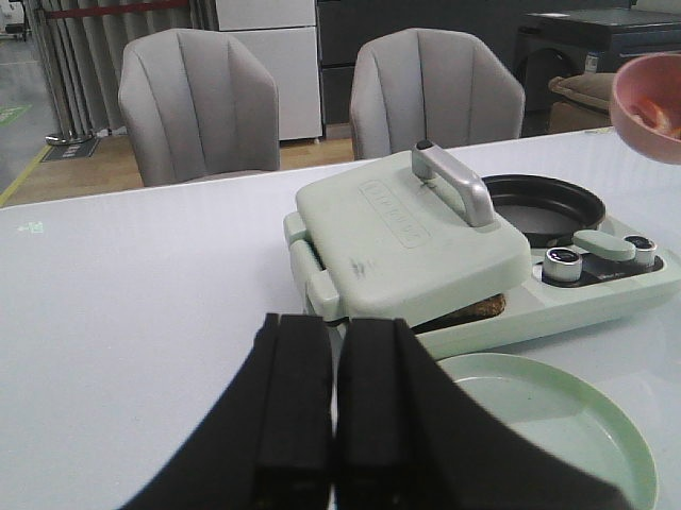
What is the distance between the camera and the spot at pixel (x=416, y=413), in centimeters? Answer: 8
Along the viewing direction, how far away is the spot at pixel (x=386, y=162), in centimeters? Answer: 61
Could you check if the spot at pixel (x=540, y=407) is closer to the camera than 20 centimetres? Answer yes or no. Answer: No
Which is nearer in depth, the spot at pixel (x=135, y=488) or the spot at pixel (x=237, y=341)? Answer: spot at pixel (x=135, y=488)
